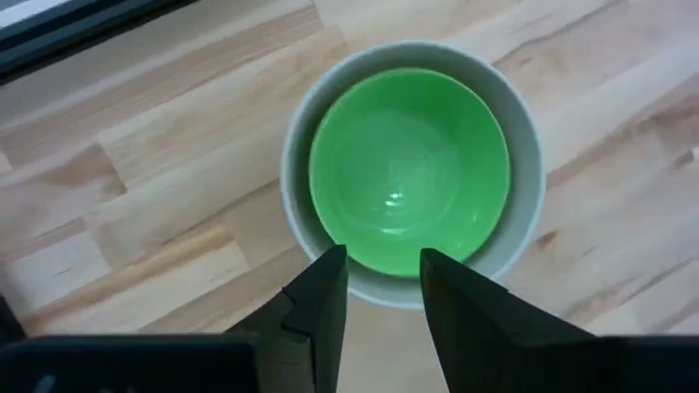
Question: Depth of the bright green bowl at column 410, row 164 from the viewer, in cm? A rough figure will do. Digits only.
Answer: 25

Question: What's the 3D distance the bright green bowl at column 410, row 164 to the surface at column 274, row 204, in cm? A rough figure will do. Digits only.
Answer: 10

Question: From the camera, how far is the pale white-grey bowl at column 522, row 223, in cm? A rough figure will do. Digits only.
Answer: 21

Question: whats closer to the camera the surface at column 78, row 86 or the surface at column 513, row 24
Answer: surface at column 78, row 86

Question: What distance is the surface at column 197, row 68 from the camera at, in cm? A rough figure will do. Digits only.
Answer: 25

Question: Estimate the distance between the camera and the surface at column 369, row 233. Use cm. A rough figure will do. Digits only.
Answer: 25

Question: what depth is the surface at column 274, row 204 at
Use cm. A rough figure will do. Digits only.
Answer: 26

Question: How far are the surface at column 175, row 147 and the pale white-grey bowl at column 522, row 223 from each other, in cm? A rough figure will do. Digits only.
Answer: 24

